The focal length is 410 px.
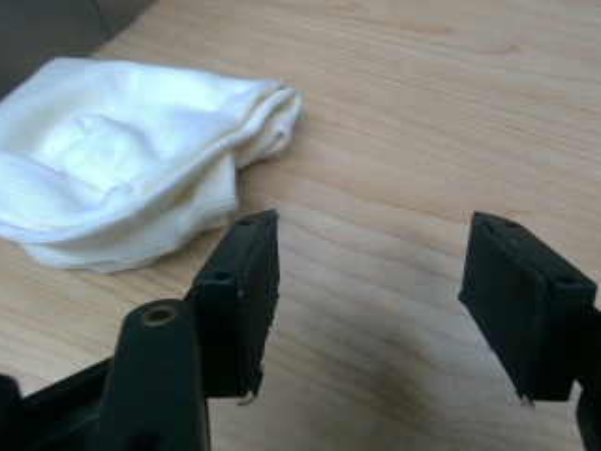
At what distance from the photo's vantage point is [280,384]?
117mm

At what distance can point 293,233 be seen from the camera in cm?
14.2

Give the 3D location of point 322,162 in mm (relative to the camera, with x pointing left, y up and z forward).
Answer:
(-9, 24, 158)

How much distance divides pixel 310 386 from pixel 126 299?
0.207ft

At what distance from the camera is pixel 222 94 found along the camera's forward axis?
5.85 inches

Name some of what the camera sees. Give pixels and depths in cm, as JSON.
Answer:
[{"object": "white folded cloth", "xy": [111, 160], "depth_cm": 12.4}]

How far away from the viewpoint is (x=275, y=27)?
0.20m

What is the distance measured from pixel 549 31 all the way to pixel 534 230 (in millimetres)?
124

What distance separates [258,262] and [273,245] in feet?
0.05

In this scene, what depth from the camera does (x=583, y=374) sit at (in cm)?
6.7

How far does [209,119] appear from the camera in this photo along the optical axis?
135mm

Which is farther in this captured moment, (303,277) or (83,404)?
(303,277)

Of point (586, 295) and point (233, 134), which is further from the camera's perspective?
point (233, 134)

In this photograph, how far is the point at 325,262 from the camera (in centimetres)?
13.6

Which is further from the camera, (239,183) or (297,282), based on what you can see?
(239,183)

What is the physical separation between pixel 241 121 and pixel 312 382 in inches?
3.28

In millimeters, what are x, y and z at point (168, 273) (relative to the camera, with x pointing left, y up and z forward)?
(43, -16, 136)

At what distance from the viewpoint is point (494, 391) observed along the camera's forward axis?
113 millimetres
